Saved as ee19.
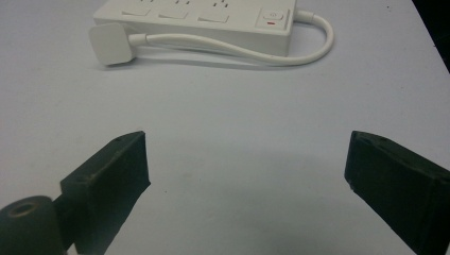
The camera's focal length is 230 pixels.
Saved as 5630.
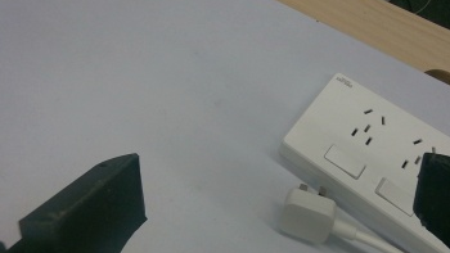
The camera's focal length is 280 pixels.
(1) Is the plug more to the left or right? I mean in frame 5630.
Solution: Right.
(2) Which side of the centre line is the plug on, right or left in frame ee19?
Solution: Left.
